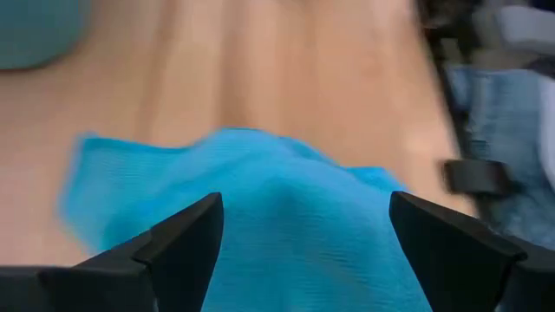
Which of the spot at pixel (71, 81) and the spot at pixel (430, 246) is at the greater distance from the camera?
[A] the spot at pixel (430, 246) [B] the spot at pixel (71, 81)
[B] the spot at pixel (71, 81)

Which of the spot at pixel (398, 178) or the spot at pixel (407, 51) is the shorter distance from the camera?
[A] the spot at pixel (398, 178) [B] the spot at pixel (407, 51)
[A] the spot at pixel (398, 178)

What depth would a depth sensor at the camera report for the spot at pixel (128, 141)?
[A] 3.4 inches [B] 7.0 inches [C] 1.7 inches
[B] 7.0 inches

